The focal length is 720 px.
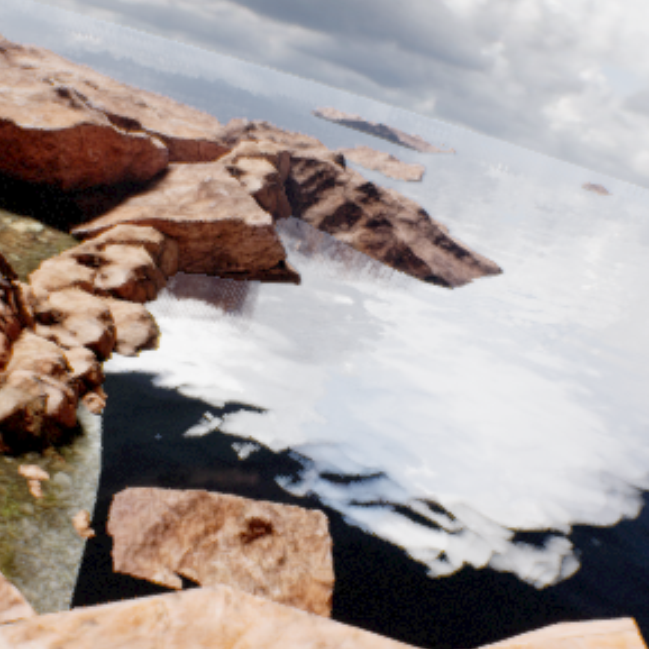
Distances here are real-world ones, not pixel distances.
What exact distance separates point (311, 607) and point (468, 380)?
42417 millimetres

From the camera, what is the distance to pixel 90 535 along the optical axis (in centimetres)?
3961

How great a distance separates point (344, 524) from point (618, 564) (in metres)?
21.5

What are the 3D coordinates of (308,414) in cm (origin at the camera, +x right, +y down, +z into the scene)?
(-146, 756, 6003)

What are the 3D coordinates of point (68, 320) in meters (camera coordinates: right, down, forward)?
(-20.55, -0.30, 56.40)

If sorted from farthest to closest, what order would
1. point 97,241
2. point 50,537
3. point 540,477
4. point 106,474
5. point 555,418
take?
point 555,418
point 97,241
point 540,477
point 106,474
point 50,537

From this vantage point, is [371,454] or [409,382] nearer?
[371,454]

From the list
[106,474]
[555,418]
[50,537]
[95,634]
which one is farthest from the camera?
[555,418]

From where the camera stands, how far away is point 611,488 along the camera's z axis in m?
64.8

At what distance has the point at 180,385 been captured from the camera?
2273 inches

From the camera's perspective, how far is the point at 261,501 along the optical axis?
44021 mm

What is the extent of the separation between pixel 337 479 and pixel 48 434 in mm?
20571

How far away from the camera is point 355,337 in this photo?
7896 cm

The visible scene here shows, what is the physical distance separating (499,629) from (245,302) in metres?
45.2

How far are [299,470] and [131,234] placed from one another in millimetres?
34304

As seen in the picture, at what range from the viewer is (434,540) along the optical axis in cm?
4946

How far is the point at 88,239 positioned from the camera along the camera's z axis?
249ft

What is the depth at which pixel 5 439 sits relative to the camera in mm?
41158

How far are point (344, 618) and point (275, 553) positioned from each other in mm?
5243

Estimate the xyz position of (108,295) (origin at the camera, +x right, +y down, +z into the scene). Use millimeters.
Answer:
(-20348, -2665, 66418)

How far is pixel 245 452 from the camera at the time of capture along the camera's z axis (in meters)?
51.9

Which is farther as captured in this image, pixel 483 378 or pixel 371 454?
pixel 483 378

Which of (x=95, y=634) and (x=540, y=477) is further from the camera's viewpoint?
(x=540, y=477)
